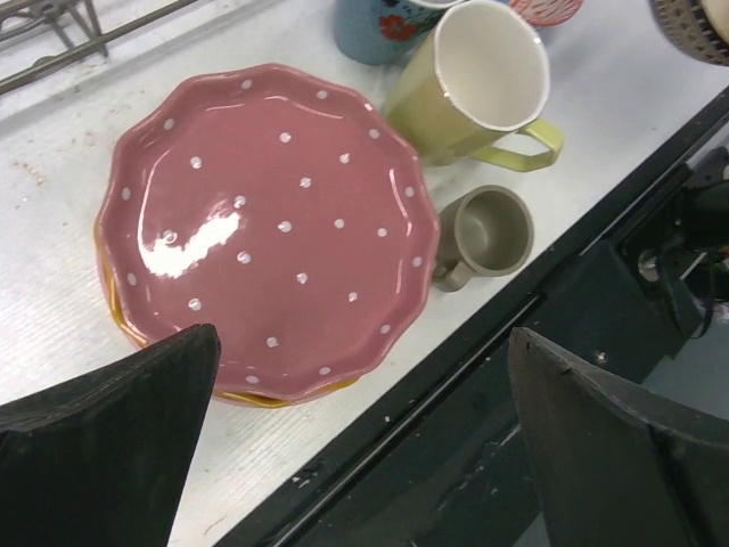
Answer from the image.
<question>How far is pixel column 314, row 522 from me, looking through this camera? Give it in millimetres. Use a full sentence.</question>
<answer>From where the picture was taken, pixel column 314, row 522 is about 344 millimetres away.</answer>
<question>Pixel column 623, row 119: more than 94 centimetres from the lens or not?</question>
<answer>no</answer>
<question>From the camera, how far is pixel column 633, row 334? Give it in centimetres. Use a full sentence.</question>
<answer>Pixel column 633, row 334 is at a depth of 45.4 centimetres.</answer>
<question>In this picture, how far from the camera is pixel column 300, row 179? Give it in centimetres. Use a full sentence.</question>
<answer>Pixel column 300, row 179 appears at a camera distance of 31.0 centimetres.</answer>
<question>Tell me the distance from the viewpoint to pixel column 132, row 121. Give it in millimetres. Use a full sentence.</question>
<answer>From the lens, pixel column 132, row 121 is about 328 millimetres away.</answer>
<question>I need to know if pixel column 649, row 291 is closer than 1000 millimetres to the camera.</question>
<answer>yes</answer>
